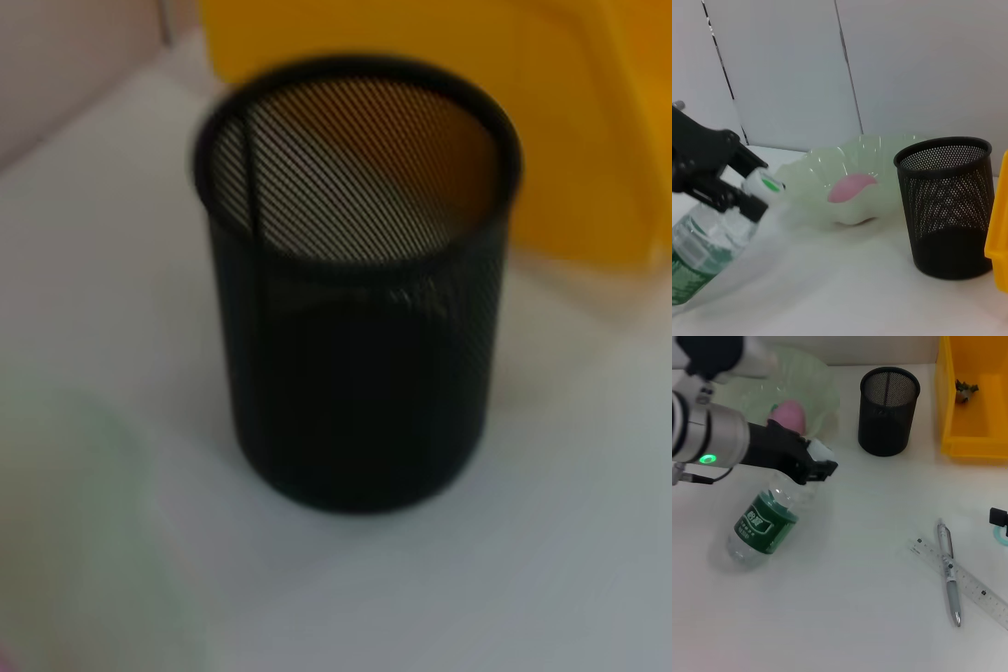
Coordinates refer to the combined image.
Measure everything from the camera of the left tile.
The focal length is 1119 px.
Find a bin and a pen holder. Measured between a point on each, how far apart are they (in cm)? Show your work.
Bin: at (538, 9), depth ≈ 31.7 cm
Pen holder: at (352, 286), depth ≈ 25.2 cm
Difference in the image plane ≈ 9.1 cm
Depth difference = 31.7 - 25.2 = 6.5 cm
Total distance = √(difference in the image plane² + depth difference²) = √(9.1² + 6.5²) = 11.2 cm
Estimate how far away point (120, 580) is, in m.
0.267
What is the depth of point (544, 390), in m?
0.353
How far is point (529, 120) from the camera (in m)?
0.348
